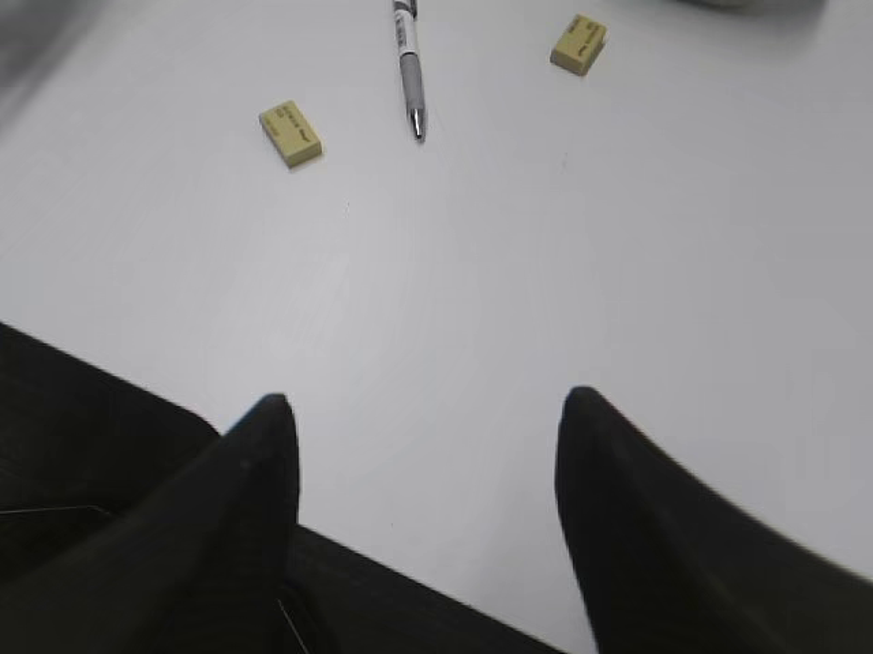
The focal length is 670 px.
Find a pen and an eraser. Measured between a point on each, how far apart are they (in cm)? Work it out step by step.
Pen: at (411, 47), depth ≈ 39.0 cm
Eraser: at (292, 135), depth ≈ 36.1 cm
Difference across the image ≈ 8.6 cm
Depth difference = 39.0 - 36.1 = 2.9 cm
Straight-line distance = sqrt(difference across the image^2 + depth difference^2) = sqrt(8.6^2 + 2.9^2) = 9.1 cm
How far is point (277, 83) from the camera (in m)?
0.39
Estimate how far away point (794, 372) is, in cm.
33.8
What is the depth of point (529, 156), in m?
0.38
